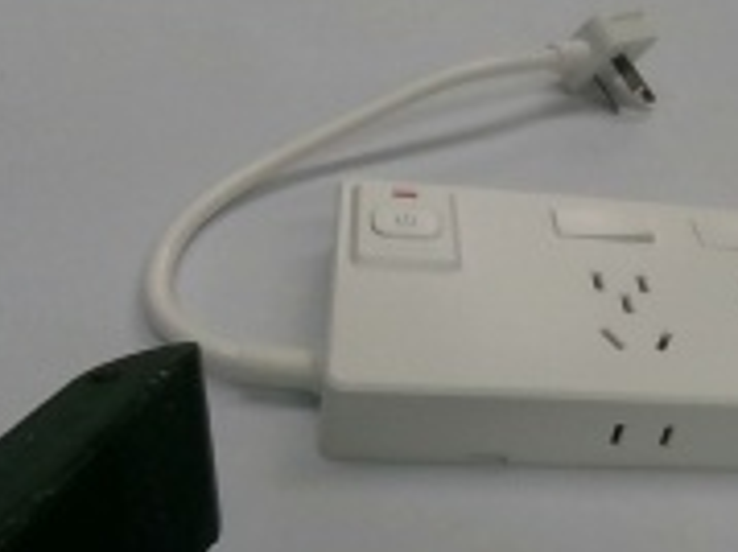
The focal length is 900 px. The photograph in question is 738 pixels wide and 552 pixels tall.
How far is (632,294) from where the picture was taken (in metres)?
0.23

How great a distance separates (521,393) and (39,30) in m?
0.27

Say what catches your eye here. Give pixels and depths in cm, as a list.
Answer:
- switch [401,224]: 24.7 cm

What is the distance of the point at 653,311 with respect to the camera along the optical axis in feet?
0.74

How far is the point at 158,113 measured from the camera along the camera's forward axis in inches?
13.34

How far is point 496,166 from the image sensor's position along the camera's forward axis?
1.069 ft

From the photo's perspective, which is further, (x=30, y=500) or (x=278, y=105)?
(x=278, y=105)

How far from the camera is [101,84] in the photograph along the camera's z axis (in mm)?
351

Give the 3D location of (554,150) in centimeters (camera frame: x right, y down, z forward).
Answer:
(7.2, -4.8, 34.0)

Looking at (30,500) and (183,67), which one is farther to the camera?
(183,67)

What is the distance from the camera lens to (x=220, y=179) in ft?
1.01

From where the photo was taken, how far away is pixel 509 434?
0.21m

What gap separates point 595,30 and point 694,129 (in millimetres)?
59

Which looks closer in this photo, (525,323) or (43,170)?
(525,323)

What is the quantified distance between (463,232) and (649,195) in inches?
4.12

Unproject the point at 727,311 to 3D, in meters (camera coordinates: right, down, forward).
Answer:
(0.096, 0.009, 0.229)

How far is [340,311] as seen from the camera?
0.726ft

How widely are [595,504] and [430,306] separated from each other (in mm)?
63
